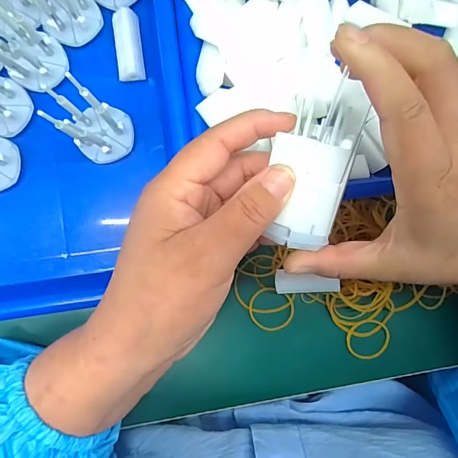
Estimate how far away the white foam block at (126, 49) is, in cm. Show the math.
Endpoints: (124, 6), (133, 81)
Actual size ~ 5.2 cm
Apparent size = sqrt((133 - 124)**2 + (81 - 6)**2) = 76 px
Focal length ~ 390 px
Distance from the camera = focal length * actual size / apparent size = 390 * 5.2 / 76 = 26.7 cm
